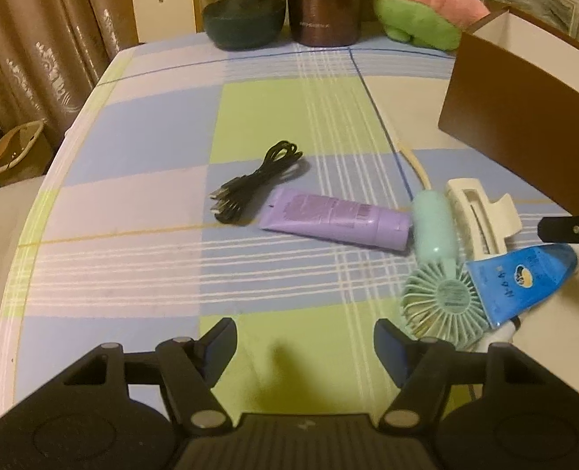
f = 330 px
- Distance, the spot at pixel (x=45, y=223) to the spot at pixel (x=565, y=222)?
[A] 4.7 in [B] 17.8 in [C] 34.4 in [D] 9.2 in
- B
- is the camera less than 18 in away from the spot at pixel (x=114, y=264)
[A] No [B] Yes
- B
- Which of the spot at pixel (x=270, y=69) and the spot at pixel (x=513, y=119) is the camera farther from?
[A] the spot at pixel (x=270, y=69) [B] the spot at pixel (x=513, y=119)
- A
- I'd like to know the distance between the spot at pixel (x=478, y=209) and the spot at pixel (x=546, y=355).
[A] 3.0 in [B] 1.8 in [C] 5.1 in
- C
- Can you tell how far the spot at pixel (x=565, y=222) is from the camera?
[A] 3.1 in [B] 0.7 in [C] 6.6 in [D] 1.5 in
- C
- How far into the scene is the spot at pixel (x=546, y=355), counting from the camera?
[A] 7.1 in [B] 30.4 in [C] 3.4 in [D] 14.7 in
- A
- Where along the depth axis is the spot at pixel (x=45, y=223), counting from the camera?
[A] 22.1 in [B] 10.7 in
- B
